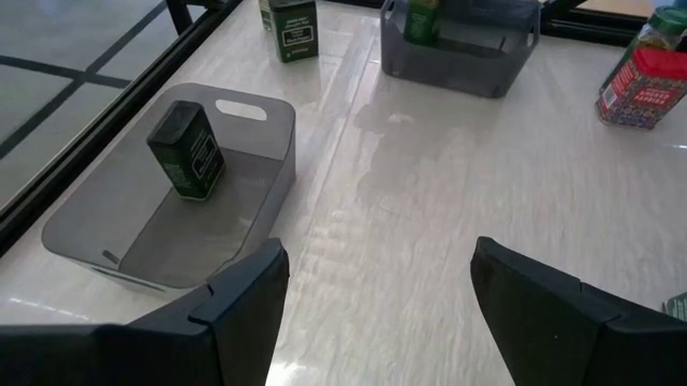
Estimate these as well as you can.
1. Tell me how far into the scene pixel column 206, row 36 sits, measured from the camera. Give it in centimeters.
It's 60.2 cm away.
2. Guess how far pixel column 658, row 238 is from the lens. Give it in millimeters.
I'd say 362 mm.
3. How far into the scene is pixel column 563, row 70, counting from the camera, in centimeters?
Roughly 54.5 cm.
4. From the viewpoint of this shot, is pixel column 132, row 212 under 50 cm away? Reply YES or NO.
YES
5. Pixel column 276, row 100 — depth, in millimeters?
Roughly 370 mm.
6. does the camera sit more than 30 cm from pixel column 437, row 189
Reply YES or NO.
YES
